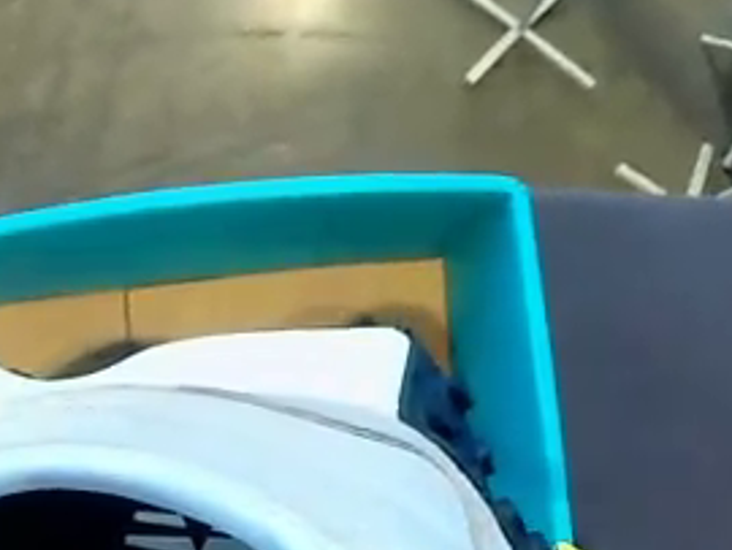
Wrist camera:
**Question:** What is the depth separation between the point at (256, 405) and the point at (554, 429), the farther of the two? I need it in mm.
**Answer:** 136

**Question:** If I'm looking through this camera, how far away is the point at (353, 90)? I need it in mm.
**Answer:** 1248

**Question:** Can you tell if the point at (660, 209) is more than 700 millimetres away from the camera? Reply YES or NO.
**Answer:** NO

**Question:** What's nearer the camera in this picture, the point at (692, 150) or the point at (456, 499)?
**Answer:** point at (456, 499)

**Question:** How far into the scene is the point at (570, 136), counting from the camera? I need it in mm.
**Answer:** 1280

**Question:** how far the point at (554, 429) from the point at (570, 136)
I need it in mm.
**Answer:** 1197

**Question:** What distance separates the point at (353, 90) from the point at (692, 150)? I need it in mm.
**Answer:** 893

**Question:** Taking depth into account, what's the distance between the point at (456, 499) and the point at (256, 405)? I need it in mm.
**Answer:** 35

